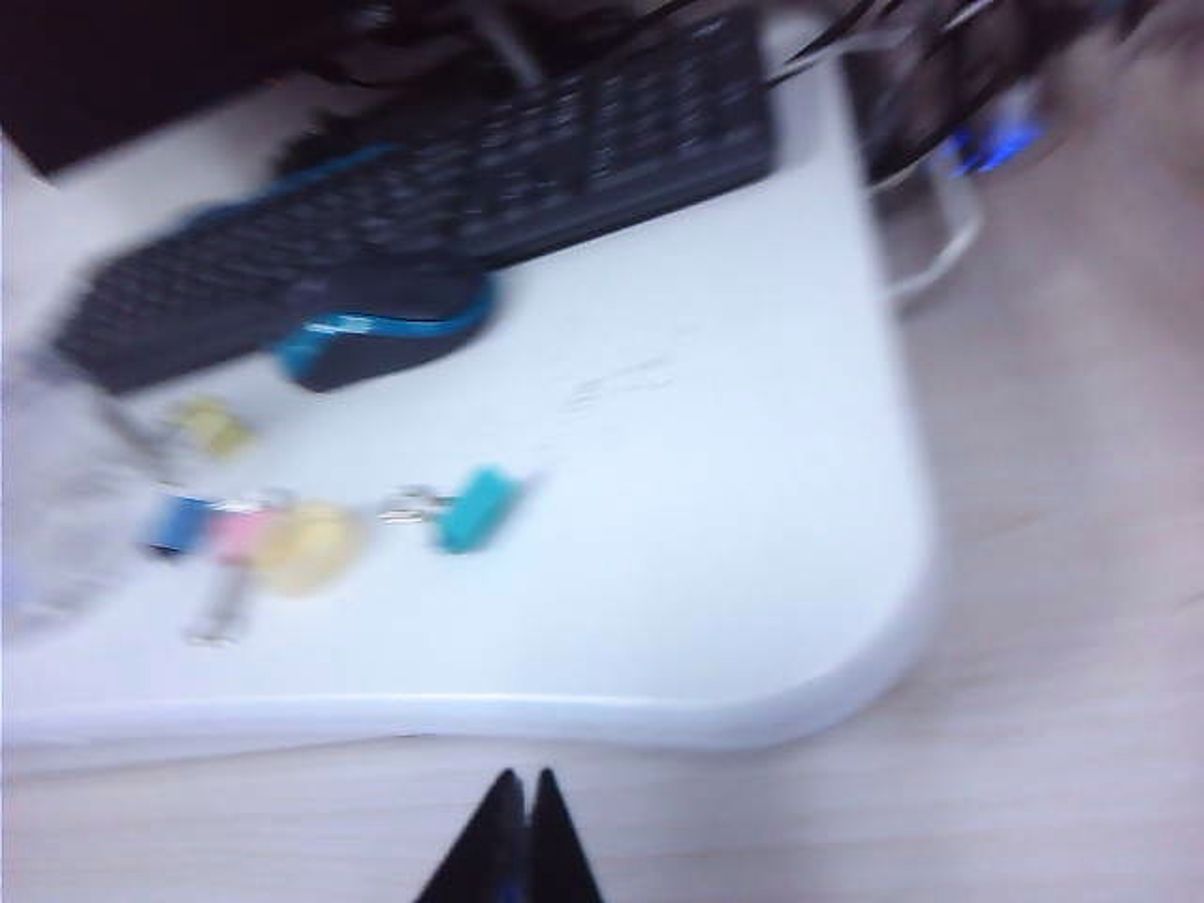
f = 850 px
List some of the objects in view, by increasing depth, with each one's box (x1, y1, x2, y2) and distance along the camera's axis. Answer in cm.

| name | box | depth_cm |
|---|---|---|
| teal binder clip | [378, 467, 521, 553] | 24.3 |
| blue binder clip | [147, 497, 213, 559] | 31.4 |
| black computer mouse | [273, 252, 495, 391] | 33.3 |
| white cable | [890, 152, 984, 305] | 35.0 |
| black keyboard | [56, 9, 773, 391] | 36.6 |
| clear plastic container | [0, 352, 160, 643] | 39.3 |
| white cable | [769, 26, 914, 81] | 41.6 |
| black monitor | [0, 0, 395, 173] | 50.6 |
| white cable | [467, 0, 546, 88] | 51.2 |

